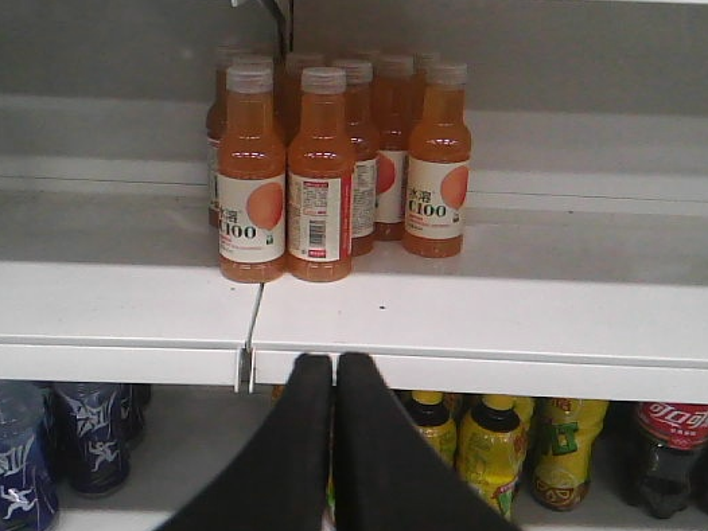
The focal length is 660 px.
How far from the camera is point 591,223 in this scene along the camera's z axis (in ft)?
2.676

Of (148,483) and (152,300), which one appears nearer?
(152,300)

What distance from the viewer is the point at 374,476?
0.260 ft

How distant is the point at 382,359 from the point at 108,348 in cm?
21.9

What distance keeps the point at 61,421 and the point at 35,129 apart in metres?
0.350

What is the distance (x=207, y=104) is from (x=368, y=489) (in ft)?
2.542

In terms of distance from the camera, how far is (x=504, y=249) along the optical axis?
73.7 centimetres

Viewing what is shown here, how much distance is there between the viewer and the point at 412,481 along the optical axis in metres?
0.078

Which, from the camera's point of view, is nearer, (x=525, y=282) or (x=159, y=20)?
(x=525, y=282)

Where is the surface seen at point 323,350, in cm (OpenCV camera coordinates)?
(-2.5, 6.9, 54.6)

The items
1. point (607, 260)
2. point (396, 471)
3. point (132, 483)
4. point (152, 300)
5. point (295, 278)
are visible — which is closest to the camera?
point (396, 471)

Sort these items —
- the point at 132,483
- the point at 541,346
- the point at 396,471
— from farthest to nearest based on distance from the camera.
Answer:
the point at 132,483, the point at 541,346, the point at 396,471

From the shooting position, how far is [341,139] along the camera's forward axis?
0.597 metres

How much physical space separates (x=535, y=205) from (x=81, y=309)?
0.552m

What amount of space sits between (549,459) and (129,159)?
60.9cm

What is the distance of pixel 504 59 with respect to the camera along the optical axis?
780 millimetres

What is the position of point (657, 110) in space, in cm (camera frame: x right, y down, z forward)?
(36.2, -18.6, 80.6)

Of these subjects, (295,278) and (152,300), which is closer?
(152,300)

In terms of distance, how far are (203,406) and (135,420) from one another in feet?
0.392

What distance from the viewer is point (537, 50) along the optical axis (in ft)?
2.545

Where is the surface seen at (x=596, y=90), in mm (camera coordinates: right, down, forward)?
(288, -208, 796)

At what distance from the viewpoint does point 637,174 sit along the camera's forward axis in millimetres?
838

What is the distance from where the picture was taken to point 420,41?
773 mm
